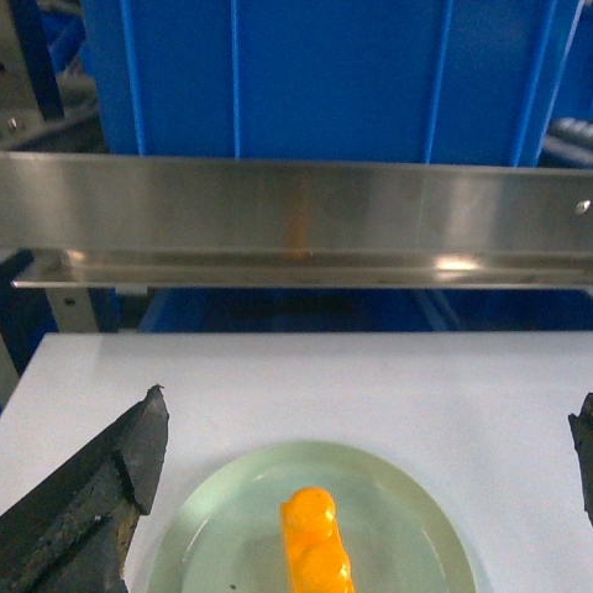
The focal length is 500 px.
In the eye-in-hand camera, how far vertically is the yellow block from the gripper's approach line, in centimeters?
Down by 16.5 centimeters
What's the along-axis gap between the gripper tips and the yellow block, in centimeters?
8.4 centimeters
Checking alignment with the yellow block: does the arm go left or right?
Left
